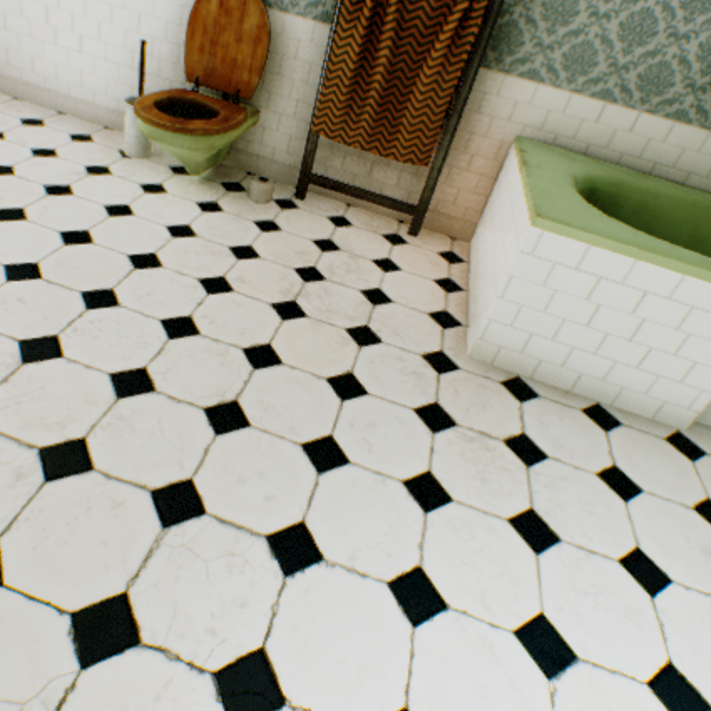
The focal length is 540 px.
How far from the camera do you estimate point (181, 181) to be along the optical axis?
3.60 m

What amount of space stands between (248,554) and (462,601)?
699 mm

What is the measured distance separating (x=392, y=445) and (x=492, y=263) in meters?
1.28

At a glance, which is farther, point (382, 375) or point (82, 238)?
point (82, 238)

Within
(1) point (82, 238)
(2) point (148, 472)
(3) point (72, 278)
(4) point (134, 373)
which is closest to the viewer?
(2) point (148, 472)

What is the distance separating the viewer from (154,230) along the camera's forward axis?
303 cm

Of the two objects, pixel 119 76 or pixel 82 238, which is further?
pixel 119 76

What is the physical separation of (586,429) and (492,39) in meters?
2.39

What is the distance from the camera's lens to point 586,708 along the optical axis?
1.72 m

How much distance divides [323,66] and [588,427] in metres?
2.63

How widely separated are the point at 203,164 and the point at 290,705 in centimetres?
314

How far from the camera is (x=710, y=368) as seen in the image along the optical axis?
8.74 feet

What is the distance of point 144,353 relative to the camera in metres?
2.26

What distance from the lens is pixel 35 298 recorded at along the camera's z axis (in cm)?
233

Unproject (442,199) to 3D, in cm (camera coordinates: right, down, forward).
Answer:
(63, -116, 388)

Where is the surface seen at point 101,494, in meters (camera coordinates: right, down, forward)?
(-0.83, 0.44, 1.75)

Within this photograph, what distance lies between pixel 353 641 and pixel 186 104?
3205 millimetres

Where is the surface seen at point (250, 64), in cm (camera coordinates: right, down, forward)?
(-72, -198, 336)

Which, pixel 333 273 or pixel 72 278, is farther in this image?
pixel 333 273

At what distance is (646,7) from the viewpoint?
2984 mm

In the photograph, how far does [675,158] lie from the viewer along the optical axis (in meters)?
3.45

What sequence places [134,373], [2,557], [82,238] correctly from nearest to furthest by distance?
[2,557] < [134,373] < [82,238]

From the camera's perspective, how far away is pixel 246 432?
2.10m
